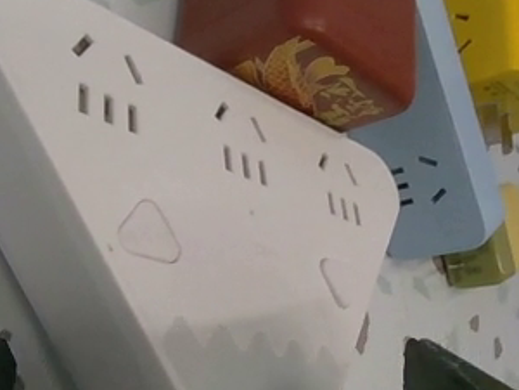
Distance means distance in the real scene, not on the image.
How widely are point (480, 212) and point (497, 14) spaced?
3.20 inches

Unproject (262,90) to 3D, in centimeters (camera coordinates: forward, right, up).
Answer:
(19.6, 0.1, 2.9)

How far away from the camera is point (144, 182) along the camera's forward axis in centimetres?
14.6

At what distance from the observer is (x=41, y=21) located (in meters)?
0.137

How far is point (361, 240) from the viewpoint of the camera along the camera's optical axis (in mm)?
200

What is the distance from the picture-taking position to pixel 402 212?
268 mm

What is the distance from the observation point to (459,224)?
255mm

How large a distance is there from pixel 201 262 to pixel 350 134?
13.6cm

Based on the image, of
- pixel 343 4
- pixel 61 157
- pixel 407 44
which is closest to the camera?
pixel 61 157

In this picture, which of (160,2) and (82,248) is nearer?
(82,248)

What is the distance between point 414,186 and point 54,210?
0.165m

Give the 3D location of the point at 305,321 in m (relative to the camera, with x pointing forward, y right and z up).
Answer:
(0.170, 0.012, -0.032)

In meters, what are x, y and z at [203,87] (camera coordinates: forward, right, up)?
(0.173, -0.014, 0.027)

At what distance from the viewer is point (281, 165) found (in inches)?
7.29

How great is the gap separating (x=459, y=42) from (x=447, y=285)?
10.7 cm

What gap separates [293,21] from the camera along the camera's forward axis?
173 millimetres

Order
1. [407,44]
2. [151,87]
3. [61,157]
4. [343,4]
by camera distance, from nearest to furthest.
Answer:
[61,157] → [151,87] → [343,4] → [407,44]

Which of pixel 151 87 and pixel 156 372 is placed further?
pixel 151 87

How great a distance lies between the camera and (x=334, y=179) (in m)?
0.201

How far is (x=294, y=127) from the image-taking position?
0.196 meters

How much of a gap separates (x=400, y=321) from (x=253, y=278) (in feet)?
0.432

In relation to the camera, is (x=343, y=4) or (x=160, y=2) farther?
(x=160, y=2)
